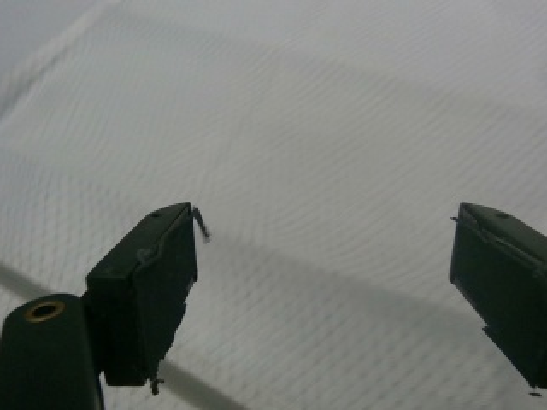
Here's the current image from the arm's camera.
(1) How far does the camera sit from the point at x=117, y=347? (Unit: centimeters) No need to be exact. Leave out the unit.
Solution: 7
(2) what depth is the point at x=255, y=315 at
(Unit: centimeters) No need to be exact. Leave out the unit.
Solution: 19
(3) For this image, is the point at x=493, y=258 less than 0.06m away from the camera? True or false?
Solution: false
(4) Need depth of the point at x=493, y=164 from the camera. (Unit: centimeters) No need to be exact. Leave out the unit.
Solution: 21
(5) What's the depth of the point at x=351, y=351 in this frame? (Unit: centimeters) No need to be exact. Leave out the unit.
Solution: 17
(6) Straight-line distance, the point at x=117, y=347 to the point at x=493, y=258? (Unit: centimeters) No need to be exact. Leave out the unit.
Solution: 8
